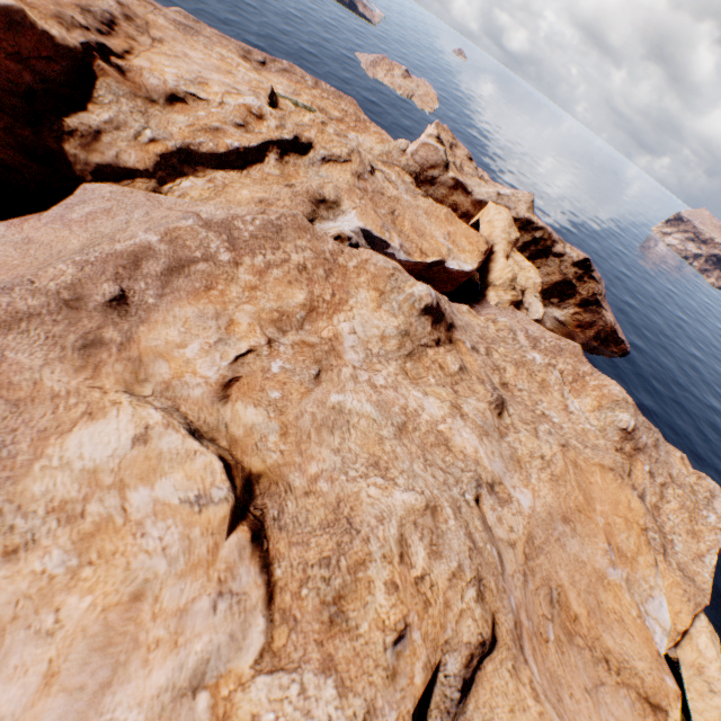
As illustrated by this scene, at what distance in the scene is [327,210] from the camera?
96.8 ft

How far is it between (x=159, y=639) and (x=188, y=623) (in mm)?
799

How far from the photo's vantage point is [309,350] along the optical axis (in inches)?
829

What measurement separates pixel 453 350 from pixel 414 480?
12.9 m

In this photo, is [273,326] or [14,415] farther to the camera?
[273,326]

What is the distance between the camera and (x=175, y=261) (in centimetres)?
1881

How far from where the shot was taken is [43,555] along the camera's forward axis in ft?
34.1

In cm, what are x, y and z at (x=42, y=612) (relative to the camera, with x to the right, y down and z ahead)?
(-862, 682, 977)

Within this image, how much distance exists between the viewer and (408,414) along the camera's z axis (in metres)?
21.0

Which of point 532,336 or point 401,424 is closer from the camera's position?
point 401,424

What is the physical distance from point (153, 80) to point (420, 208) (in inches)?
1131

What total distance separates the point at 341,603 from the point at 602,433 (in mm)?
35284

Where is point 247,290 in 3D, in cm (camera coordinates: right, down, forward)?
(-649, -403, 2066)

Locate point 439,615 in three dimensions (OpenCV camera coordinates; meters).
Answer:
(3.01, 9.68, 13.67)

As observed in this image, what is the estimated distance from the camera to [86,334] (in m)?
15.0

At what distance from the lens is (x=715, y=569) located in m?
42.7

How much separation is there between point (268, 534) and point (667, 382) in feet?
275

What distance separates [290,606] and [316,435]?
7095mm

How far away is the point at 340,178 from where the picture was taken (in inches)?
1384

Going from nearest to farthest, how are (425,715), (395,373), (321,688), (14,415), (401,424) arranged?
1. (321,688)
2. (14,415)
3. (425,715)
4. (401,424)
5. (395,373)

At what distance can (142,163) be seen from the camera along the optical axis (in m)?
25.9

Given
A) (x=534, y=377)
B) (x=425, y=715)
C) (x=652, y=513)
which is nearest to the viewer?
(x=425, y=715)
